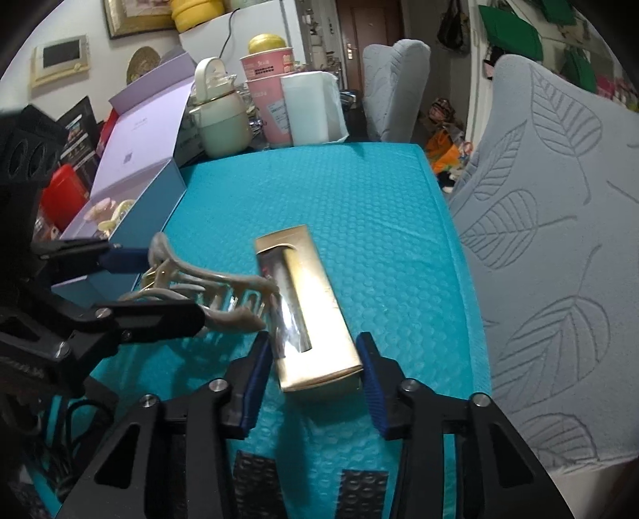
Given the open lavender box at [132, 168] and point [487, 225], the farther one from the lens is the open lavender box at [132, 168].
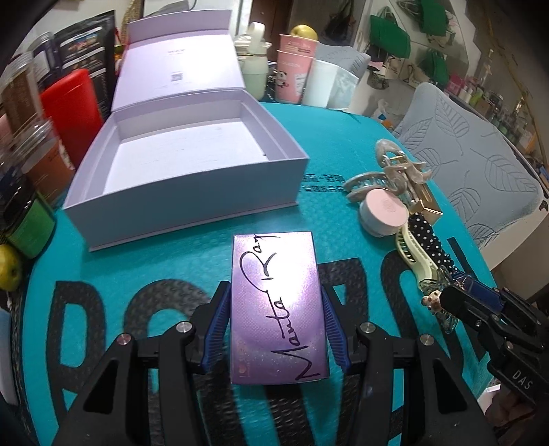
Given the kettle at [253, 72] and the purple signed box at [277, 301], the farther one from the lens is the kettle.
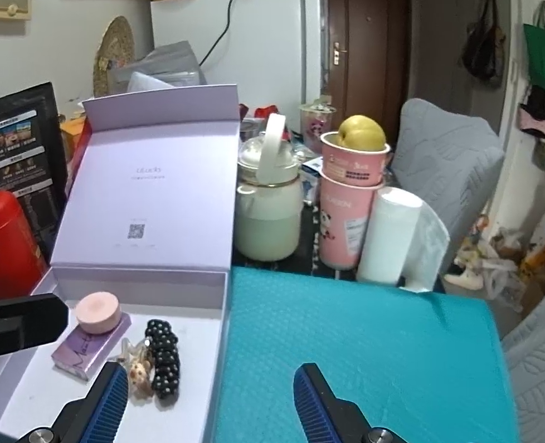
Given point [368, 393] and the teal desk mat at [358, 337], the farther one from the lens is the teal desk mat at [358, 337].
